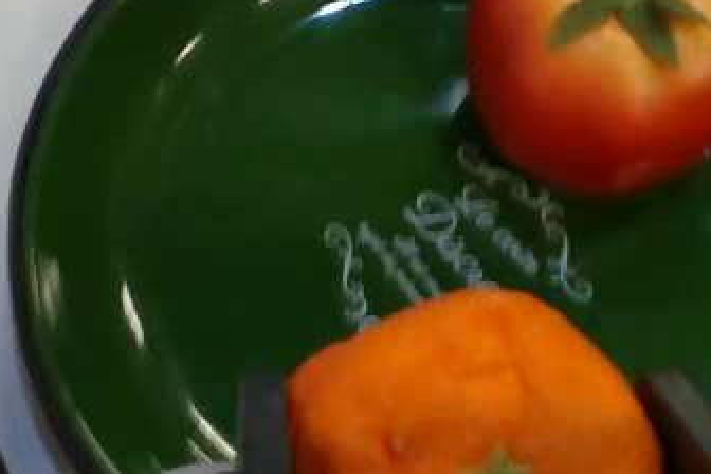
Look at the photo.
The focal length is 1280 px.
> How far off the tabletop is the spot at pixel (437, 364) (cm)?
Roughly 16.0 centimetres.
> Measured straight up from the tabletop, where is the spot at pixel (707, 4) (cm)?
Roughly 6.1 centimetres.
